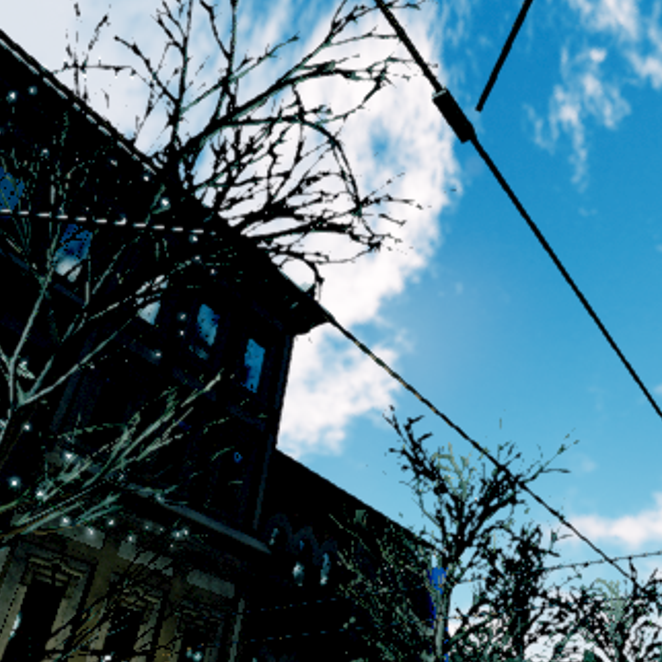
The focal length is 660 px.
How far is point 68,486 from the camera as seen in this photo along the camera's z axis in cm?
1162

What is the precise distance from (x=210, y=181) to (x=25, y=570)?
7.06m

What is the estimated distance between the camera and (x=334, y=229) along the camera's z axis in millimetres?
8432

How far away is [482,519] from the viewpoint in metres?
13.0

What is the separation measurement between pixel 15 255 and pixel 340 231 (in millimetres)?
7136

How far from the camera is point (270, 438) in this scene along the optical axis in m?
16.1

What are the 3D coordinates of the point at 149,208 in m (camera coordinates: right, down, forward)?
(-2.02, -1.41, 7.59)

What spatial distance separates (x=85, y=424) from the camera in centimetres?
1247

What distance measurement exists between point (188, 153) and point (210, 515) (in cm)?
912

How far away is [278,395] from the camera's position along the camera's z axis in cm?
1678

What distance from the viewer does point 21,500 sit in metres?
7.98

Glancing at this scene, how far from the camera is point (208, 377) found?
15044mm

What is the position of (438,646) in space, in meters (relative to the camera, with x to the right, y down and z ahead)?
(2.12, 6.00, 12.68)

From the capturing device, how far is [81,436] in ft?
40.4

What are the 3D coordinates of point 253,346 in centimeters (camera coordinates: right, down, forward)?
(-187, 34, 1689)
